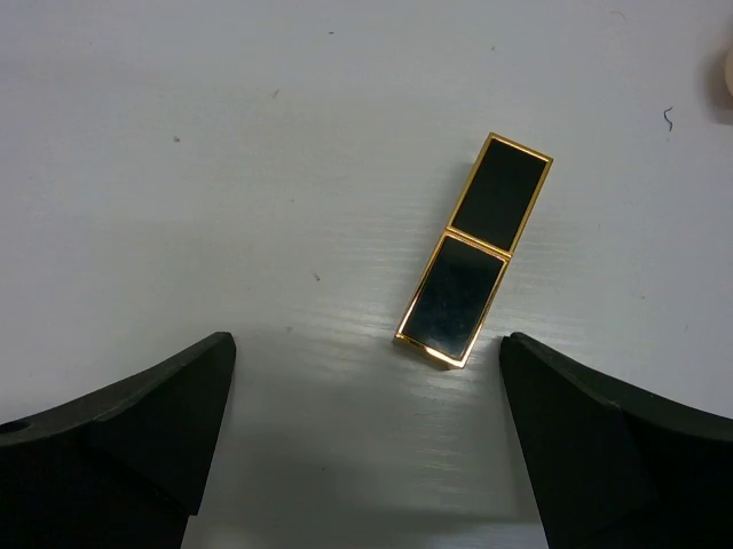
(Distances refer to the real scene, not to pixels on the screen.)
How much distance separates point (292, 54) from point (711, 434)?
0.181 m

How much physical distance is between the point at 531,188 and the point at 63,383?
169 millimetres

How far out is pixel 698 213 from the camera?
0.540 feet

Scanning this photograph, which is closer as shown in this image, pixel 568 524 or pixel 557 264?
pixel 568 524

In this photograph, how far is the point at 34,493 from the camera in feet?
0.204

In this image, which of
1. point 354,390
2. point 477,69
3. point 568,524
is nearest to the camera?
point 568,524

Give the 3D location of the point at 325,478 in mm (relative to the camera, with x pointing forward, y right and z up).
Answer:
(145, -16, -64)

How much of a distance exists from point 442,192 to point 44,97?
161mm

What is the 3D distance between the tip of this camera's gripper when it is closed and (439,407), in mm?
32

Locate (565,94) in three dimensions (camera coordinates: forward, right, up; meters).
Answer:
(0.175, 0.075, 0.073)

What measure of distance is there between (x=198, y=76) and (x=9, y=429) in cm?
14.7

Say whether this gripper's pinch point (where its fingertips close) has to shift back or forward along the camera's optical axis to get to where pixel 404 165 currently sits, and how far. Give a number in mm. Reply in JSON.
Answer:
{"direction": "forward", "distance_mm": 20}

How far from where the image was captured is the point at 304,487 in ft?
0.474

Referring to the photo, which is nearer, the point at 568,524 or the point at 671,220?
the point at 568,524

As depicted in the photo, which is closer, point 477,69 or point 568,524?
point 568,524

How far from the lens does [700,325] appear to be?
15.5cm

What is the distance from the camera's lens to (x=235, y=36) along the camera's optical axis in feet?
0.596

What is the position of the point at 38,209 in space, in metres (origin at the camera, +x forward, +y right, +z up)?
(0.166, -0.125, 0.026)

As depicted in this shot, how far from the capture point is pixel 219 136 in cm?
17.2

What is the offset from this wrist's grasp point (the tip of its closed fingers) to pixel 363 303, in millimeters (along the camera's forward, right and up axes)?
(9, -1, 13)

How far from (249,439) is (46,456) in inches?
3.47

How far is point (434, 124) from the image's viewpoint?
17.3cm

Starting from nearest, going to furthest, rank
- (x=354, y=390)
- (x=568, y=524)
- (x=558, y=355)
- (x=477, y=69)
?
(x=568, y=524) → (x=558, y=355) → (x=354, y=390) → (x=477, y=69)

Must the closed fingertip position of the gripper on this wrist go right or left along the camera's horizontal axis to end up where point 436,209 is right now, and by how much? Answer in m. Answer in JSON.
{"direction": "right", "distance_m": 0.026}

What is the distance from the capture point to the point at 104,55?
0.180 m

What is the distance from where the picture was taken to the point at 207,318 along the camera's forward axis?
0.514 feet

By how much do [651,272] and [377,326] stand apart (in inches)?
3.93
